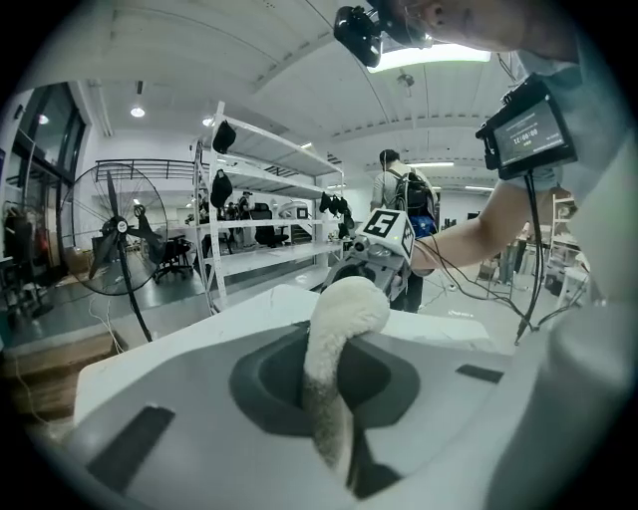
The spot at (252,138) has a depth from the camera of 46.4 inches.
Between the spot at (196,170) and the spot at (368,223), the distance is 68.1 inches.
Measured in 3D, the distance from the spot at (404,237) to the spot at (184,280) is 97.8 inches.
From the camera's viewpoint, the farther of the spot at (184,280) and the spot at (240,327) is the spot at (184,280).
